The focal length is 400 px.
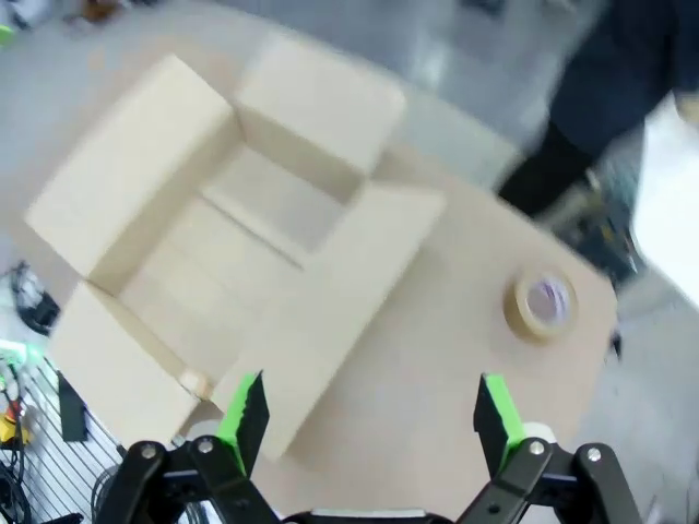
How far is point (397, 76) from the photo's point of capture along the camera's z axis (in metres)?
1.90

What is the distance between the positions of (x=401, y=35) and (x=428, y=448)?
2.28 meters

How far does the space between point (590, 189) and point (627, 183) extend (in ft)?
1.24

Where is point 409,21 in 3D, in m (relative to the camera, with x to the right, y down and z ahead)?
(0.373, -1.584, 2.101)

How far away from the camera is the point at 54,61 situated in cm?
190.6

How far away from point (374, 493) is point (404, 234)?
349 millimetres

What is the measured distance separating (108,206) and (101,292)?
0.409 ft

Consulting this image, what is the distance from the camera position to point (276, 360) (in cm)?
41.3

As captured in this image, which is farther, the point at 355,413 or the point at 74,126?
the point at 74,126

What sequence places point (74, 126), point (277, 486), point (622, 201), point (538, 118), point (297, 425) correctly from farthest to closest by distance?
1. point (538, 118)
2. point (622, 201)
3. point (74, 126)
4. point (277, 486)
5. point (297, 425)

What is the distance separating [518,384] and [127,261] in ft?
2.04

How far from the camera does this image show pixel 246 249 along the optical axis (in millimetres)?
587

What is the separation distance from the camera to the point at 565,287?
540mm

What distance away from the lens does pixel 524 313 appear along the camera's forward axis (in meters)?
0.52

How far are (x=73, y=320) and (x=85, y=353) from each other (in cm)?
5.0

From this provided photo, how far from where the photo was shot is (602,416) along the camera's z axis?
135.4 centimetres

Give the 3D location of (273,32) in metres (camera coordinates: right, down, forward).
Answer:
(-0.453, -1.417, 1.982)

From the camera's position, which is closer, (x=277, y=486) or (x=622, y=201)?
(x=277, y=486)

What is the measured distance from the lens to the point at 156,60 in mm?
729

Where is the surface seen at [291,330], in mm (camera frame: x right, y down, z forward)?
(-66, 66, 432)

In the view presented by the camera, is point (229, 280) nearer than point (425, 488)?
No

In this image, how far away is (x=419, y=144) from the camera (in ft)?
5.72

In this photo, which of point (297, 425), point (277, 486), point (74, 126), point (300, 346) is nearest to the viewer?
point (297, 425)
